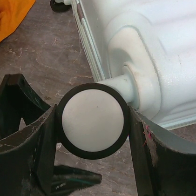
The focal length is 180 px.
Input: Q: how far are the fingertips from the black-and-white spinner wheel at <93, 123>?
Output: 2.3 centimeters
